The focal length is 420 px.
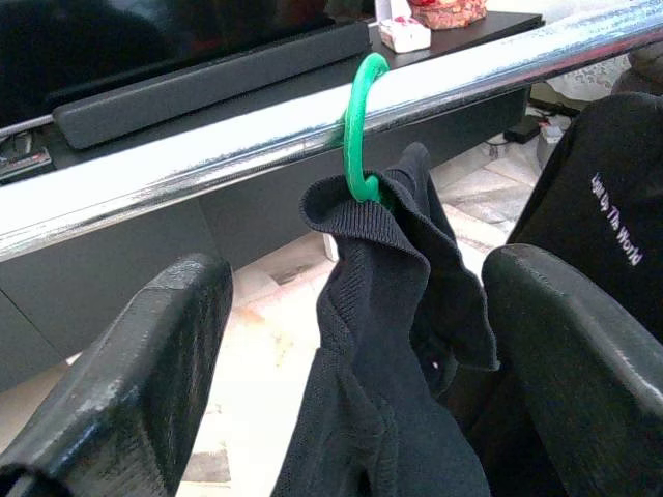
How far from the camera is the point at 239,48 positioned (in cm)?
95.1

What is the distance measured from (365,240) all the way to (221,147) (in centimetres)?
5.5

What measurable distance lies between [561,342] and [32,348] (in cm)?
93.9

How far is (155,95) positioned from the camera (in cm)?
82.5

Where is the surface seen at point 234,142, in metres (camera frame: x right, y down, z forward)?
(-0.032, -0.033, 0.133)

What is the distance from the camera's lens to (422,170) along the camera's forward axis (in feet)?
0.60

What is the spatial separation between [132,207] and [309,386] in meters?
0.08

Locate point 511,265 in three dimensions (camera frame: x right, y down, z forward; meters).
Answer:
(0.038, 0.004, 0.090)

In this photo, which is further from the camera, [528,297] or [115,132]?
[115,132]

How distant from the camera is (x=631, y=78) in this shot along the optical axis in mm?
957

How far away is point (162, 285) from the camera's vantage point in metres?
0.08

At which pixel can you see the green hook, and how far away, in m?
[361, 123], 0.130 m

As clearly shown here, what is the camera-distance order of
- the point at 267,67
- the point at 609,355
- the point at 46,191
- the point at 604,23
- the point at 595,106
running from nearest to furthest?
the point at 609,355 < the point at 46,191 < the point at 604,23 < the point at 595,106 < the point at 267,67

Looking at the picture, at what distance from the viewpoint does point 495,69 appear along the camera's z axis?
0.15m

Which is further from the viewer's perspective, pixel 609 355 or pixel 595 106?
pixel 595 106

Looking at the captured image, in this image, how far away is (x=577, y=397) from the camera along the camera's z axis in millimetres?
68

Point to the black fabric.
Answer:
[394,342]

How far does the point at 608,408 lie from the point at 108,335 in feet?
0.25

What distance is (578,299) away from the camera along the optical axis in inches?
2.85
